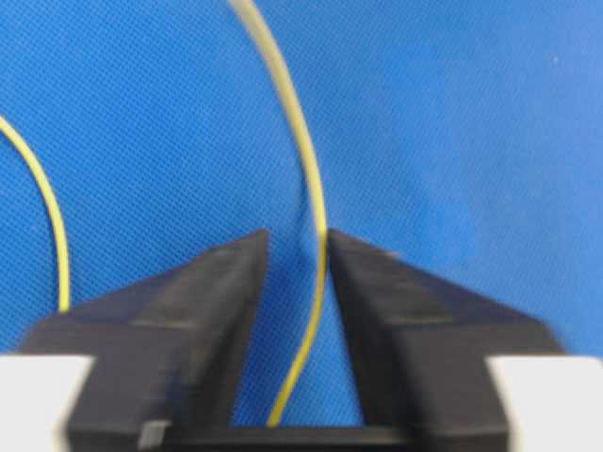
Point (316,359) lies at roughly 16.4 centimetres from the camera.
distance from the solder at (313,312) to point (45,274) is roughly 7.2 centimetres
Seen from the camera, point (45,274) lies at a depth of 15.8 centimetres.
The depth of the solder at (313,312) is 16.7 centimetres.
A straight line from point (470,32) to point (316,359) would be 11.0 centimetres long.
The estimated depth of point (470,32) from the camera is 18.5 centimetres.
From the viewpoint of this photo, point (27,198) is 15.9 centimetres away.
